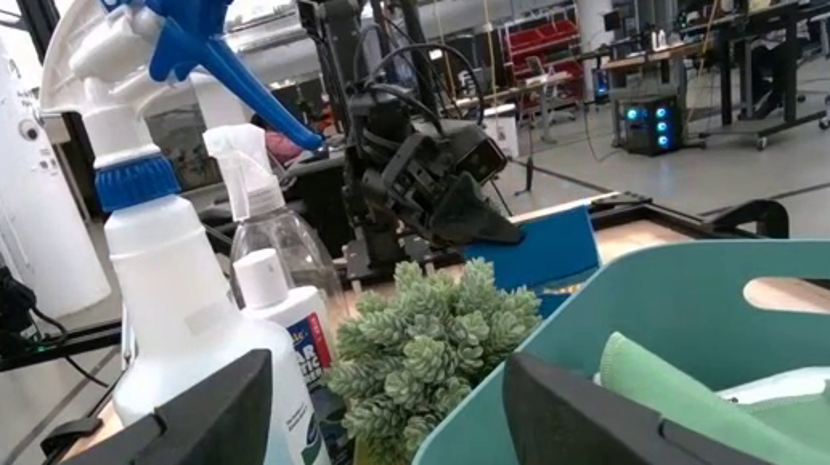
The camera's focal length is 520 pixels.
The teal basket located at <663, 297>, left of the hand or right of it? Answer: right
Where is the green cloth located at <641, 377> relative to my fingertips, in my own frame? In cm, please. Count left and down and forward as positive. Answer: (-12, 7, 11)
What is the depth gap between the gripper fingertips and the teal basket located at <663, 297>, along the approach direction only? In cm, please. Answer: 21
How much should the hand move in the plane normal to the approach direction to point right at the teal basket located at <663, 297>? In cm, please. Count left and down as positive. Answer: (-19, 7)
